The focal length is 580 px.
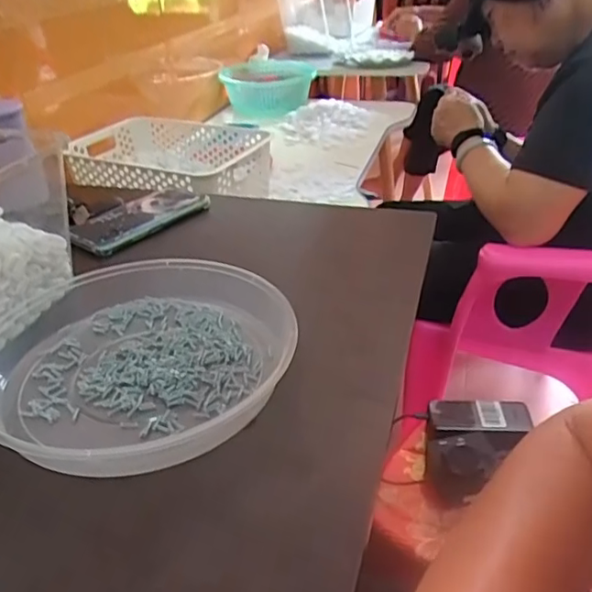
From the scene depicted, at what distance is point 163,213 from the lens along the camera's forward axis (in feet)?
2.287

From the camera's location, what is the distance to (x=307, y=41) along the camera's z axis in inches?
77.55

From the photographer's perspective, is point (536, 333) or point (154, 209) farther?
point (536, 333)

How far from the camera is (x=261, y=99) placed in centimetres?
151.8

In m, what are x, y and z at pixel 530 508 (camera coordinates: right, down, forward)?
(0.114, 0.103, 0.283)

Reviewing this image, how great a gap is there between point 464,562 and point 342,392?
17.9 cm

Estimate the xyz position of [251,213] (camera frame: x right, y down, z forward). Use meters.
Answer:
(-0.055, -0.102, 0.718)

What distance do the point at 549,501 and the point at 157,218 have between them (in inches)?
20.81

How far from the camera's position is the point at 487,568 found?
0.257 meters

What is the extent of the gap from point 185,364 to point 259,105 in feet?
3.972

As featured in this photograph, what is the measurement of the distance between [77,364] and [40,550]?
17.3 cm

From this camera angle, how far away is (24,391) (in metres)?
0.436

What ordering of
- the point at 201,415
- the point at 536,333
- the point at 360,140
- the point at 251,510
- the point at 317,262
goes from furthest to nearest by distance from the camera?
the point at 360,140 → the point at 536,333 → the point at 317,262 → the point at 201,415 → the point at 251,510

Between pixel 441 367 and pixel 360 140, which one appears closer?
pixel 441 367

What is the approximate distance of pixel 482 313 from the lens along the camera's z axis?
94.2 centimetres

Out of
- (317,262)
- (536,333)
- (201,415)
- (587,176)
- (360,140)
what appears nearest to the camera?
(201,415)

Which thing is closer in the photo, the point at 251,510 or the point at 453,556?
the point at 453,556

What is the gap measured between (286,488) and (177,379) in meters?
0.130

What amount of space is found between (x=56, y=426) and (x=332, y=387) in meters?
0.199

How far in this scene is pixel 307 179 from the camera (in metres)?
1.088

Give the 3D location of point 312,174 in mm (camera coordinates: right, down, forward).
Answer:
(32, -230, 1102)

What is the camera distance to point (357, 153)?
124.3cm

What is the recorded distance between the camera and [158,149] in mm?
1092
